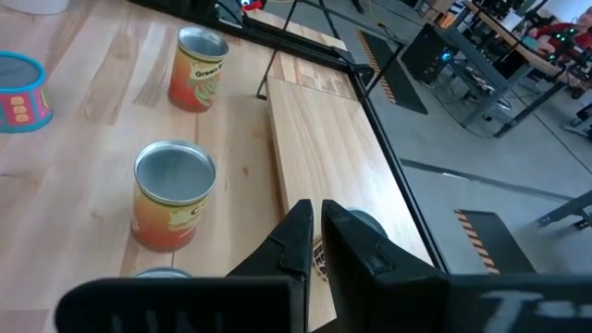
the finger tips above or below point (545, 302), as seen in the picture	above
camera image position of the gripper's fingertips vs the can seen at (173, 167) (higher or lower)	lower
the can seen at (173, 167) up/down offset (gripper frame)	4.0 centimetres down
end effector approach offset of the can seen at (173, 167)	15.4 centimetres
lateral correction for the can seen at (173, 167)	left
